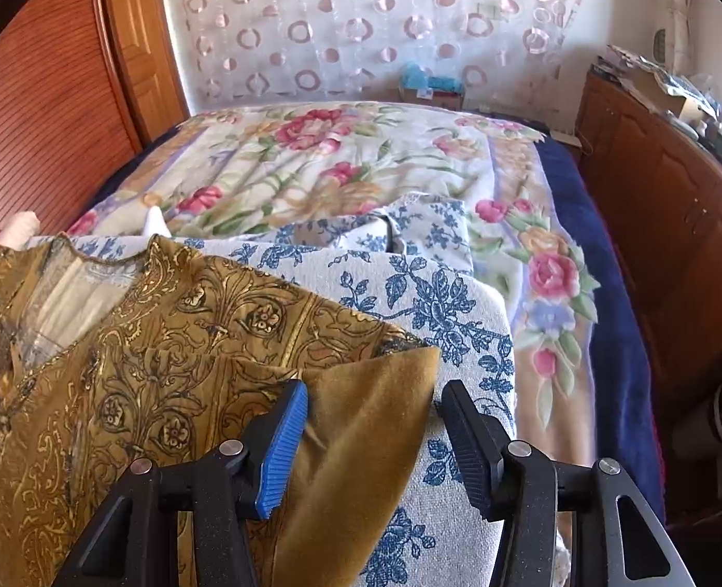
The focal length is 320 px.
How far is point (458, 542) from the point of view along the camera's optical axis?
0.280 feet

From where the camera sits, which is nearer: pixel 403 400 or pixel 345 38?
pixel 403 400

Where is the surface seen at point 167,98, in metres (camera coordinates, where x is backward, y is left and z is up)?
(-1.505, 1.272, 1.275)

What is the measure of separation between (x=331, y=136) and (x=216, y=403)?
88.9 cm

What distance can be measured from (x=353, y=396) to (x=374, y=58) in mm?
1826

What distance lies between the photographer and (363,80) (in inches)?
58.87

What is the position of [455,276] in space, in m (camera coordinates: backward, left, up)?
(-0.161, -0.049, 0.009)

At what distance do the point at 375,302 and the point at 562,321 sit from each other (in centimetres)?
43.4

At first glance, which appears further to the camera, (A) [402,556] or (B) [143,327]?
(B) [143,327]

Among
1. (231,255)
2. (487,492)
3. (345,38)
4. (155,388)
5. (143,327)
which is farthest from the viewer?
(345,38)

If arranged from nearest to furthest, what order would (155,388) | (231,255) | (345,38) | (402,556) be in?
(402,556)
(155,388)
(231,255)
(345,38)

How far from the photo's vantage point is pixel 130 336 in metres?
0.140

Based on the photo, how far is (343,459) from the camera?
0.098 m

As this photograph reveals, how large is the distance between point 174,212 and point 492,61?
161.5 cm

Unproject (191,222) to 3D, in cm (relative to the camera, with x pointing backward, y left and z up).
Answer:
(-63.0, 37.9, 16.1)

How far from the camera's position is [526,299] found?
0.478 m

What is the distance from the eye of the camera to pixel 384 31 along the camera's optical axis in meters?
1.251

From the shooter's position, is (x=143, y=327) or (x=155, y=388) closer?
(x=155, y=388)

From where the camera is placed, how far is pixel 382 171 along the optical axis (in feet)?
2.377

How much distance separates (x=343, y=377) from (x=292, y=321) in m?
0.038

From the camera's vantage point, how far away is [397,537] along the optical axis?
90 millimetres

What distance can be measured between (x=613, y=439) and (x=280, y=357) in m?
0.450

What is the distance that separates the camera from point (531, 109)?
136.7 cm
